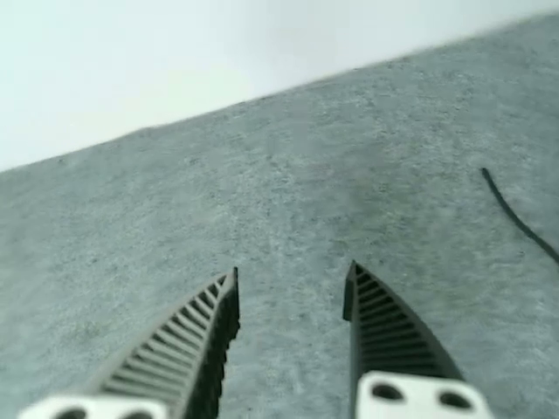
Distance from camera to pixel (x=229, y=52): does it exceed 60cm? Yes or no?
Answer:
no
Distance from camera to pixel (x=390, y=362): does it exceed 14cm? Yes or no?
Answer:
no
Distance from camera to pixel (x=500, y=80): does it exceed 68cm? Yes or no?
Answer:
no
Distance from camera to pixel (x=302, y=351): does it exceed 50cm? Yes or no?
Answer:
no
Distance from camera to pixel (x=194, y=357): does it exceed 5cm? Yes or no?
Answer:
yes
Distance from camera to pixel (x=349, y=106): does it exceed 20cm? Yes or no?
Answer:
yes
